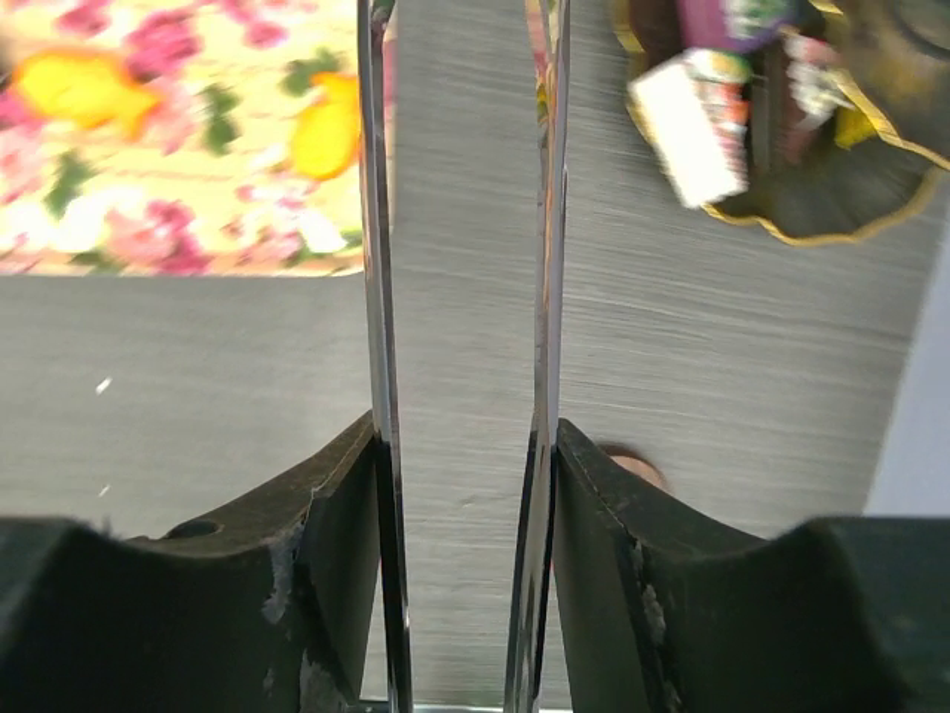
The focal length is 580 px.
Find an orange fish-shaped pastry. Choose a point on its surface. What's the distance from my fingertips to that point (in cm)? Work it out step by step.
Where the fingertips would meet: pixel (466, 426), depth ~ 14.9 cm
Orange fish-shaped pastry: pixel (83, 88), depth ~ 29.0 cm
Ahead = object depth - fingertip depth = 29.0 - 14.9 = 14.1 cm
Right of the fingertips ~ -19.5 cm
Down from the fingertips ~ -15.2 cm
Distance = sqrt(ahead**2 + right**2 + down**2) = sqrt(14.1**2 + (-19.5)**2 + (-15.2)**2) = 28.5 cm
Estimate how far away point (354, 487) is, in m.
0.104
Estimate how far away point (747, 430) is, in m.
0.394
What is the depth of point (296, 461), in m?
0.349
